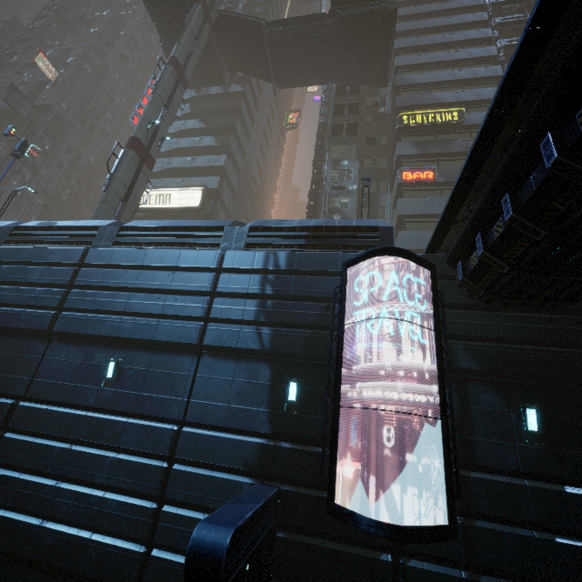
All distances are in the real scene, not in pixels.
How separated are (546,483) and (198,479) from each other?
8.36 meters

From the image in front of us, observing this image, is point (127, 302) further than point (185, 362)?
Yes

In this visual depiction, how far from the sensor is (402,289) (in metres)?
8.97

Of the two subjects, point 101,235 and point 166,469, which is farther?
point 101,235

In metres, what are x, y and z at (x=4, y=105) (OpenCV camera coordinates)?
(-41.99, -27.22, 42.59)

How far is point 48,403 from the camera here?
9.88 meters

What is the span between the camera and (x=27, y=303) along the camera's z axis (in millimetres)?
11320

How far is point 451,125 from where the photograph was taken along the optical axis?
24.1 metres

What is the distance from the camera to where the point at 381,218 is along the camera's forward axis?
25.2 metres

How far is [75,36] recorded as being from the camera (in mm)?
55562

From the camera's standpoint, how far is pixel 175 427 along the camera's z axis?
8.48 m

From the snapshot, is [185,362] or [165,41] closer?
[185,362]

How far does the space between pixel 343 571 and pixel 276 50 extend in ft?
119

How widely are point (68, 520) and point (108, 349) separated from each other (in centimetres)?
475

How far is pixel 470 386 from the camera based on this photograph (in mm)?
7762

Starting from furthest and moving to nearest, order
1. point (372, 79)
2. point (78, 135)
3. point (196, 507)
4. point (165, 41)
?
point (78, 135), point (165, 41), point (372, 79), point (196, 507)

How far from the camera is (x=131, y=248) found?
38.3ft

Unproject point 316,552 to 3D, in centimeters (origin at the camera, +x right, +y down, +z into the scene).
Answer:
(58, 604, 673)

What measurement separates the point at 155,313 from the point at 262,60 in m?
30.7

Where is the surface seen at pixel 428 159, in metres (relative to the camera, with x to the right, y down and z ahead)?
(11.13, -10.61, 23.50)

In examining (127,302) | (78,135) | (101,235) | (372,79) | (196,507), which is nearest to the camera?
(196,507)

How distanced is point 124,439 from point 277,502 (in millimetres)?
4841

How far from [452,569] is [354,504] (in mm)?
2271
